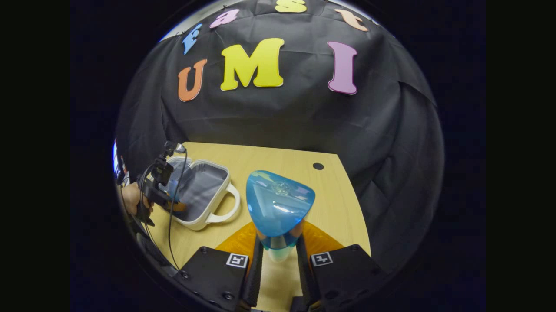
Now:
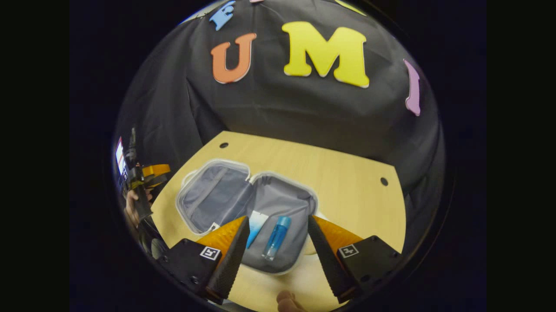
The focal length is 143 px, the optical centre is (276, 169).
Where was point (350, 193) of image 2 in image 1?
hidden
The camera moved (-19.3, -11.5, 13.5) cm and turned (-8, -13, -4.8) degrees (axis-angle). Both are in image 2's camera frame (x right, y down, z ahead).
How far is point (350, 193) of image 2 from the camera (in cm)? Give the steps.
Match in image 1: hidden, so can't triangulate
Estimated depth ≈ 44.0 cm
